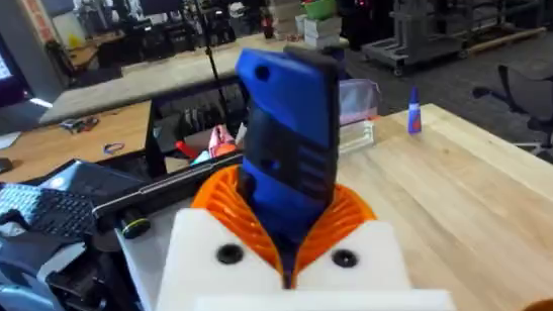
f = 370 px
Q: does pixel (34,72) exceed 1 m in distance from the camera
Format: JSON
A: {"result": true}
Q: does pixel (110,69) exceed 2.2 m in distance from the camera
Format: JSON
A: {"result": true}
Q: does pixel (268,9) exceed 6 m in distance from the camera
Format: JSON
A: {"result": false}
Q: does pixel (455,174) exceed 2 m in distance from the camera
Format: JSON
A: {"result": false}
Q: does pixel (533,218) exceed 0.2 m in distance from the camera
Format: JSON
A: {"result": true}
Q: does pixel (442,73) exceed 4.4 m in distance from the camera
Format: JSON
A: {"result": false}
